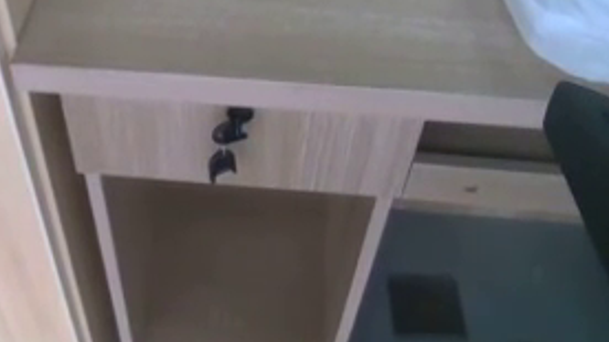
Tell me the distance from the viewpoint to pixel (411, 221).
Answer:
44.8 inches
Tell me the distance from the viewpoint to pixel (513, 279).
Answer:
43.4 inches
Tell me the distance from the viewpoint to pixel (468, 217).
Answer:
46.2 inches
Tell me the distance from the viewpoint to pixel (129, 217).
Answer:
28.9 inches
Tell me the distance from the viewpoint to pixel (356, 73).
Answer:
19.6 inches
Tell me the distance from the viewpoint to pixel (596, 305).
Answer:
43.3 inches
